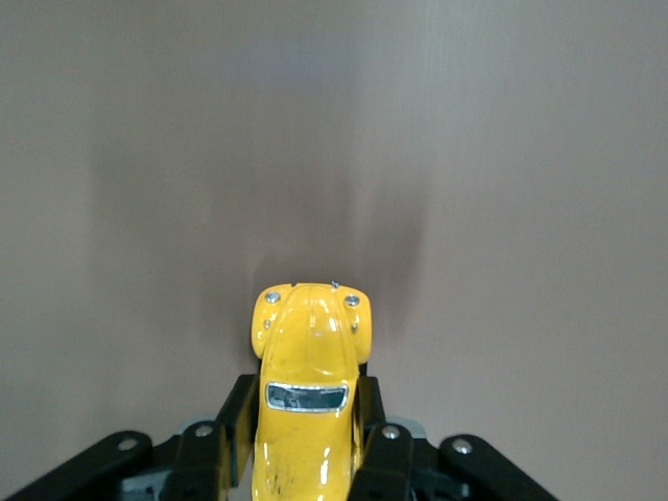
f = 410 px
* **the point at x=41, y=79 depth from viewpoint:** 16.4 centimetres
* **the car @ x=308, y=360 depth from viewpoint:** 14.2 centimetres
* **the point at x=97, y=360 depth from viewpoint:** 17.3 centimetres
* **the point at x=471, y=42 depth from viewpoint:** 16.3 centimetres
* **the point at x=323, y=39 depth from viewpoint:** 16.3 centimetres
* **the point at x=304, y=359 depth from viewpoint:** 14.2 centimetres
